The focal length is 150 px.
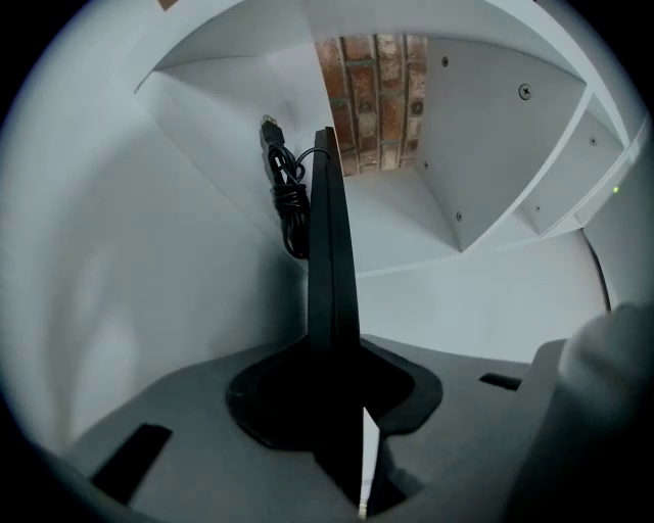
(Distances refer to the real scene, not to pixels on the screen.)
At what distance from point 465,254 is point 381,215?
15.9 cm

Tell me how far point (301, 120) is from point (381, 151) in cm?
23.8

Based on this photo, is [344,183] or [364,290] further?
[344,183]

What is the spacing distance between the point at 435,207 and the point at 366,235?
0.475ft

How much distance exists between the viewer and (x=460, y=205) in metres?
0.18

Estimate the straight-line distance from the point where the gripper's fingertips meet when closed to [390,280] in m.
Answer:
0.17

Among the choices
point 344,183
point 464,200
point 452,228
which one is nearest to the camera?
point 464,200

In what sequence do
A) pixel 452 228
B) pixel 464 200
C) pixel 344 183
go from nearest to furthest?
pixel 464 200 < pixel 452 228 < pixel 344 183

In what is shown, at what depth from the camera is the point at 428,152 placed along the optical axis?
0.22 m

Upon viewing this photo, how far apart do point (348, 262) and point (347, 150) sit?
0.37m

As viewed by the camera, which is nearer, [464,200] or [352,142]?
[464,200]

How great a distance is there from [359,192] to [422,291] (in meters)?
0.22

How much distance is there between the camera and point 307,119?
0.656 ft

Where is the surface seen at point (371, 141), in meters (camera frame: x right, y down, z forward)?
(0.108, -0.294, 0.317)

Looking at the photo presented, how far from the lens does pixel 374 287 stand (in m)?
0.25

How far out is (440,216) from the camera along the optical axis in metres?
0.23

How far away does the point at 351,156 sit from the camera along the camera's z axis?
1.171 ft

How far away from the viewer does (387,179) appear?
0.957ft

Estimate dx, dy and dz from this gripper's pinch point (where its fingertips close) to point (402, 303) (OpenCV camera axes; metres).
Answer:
(0.113, 0.017, 0.122)

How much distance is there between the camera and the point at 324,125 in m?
0.21

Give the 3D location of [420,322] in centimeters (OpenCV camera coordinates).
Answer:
(15.1, 10.1, 22.0)

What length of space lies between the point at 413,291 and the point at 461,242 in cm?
11.2

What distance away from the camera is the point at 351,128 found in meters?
0.29

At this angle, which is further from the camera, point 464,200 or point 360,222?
point 360,222

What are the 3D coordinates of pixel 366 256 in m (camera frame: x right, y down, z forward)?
(0.061, -0.006, 0.237)
